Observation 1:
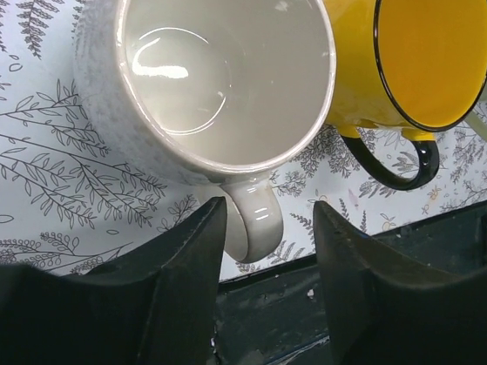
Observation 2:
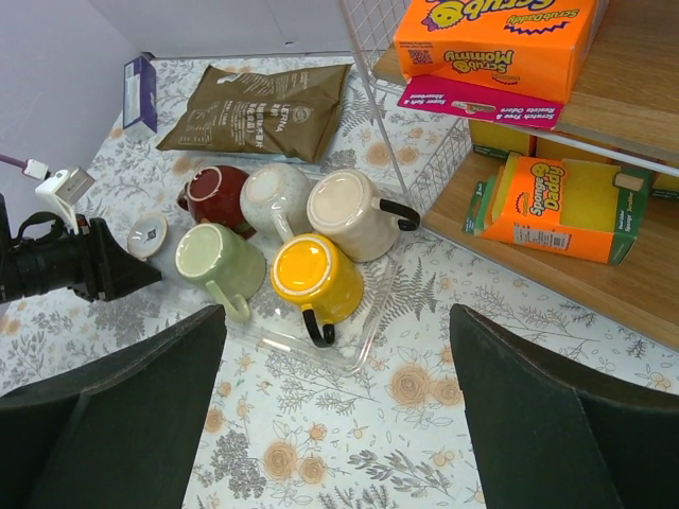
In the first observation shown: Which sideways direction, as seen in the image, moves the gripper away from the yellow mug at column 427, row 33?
left
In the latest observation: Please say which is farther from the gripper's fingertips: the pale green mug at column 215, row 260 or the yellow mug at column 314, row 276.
pale green mug
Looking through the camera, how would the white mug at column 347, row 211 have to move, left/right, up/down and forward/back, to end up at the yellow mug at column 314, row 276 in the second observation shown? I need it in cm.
3.5 left, 7.0 down, 1.0 back
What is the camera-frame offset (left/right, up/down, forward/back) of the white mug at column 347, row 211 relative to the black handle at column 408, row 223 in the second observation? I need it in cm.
7.2 left, 1.0 up, 2.9 back
